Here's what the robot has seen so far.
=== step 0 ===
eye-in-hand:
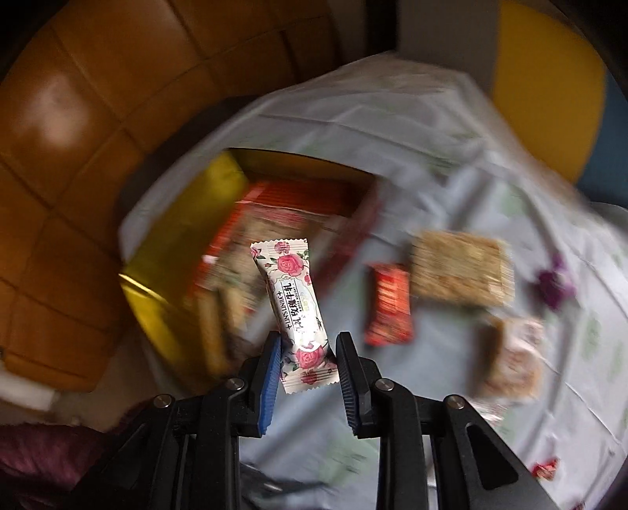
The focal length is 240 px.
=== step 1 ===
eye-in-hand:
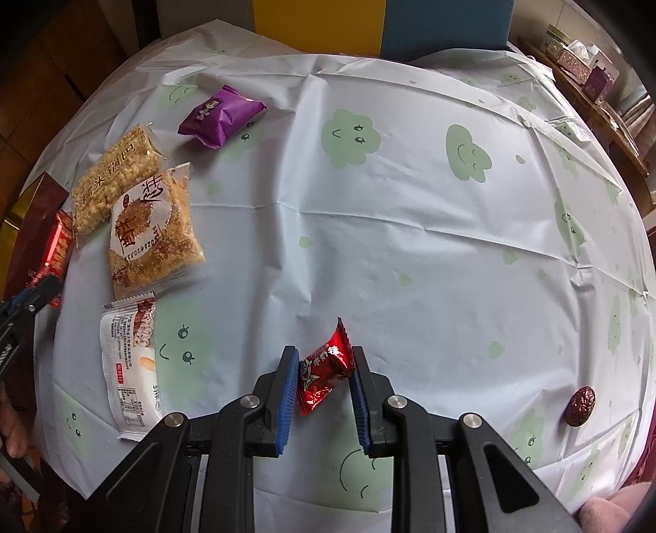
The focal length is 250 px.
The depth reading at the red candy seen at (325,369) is 10.7 cm.
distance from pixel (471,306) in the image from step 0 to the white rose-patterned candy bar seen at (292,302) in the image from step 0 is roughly 17.3 cm
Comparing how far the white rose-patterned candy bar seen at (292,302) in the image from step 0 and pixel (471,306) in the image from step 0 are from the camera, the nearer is the white rose-patterned candy bar seen at (292,302) in the image from step 0.
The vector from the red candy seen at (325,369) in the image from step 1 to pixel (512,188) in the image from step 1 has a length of 19.7 cm.
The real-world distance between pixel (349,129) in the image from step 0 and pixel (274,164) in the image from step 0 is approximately 14.3 cm.
